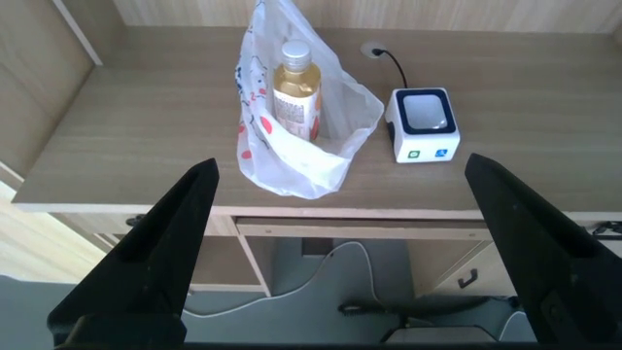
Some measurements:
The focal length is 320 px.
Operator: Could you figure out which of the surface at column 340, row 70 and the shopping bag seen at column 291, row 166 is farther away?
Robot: The surface at column 340, row 70 sits farther back.
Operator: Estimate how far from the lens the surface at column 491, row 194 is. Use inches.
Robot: Depth: 4.3in.
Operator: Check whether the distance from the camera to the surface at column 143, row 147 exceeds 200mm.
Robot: Yes
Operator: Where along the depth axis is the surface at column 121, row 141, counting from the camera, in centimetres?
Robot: Depth: 50.0cm.
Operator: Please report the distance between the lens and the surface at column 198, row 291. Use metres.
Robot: Depth: 1.004m.
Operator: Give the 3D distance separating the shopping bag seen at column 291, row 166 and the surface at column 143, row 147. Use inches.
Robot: Around 9.5in.
